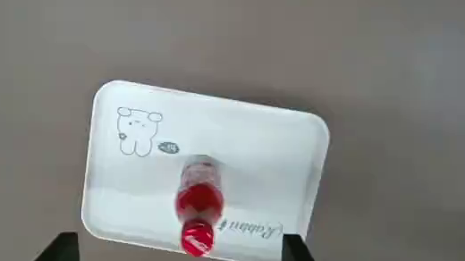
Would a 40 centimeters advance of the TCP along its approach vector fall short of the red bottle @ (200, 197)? No
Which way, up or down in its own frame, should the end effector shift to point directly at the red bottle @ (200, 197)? Down
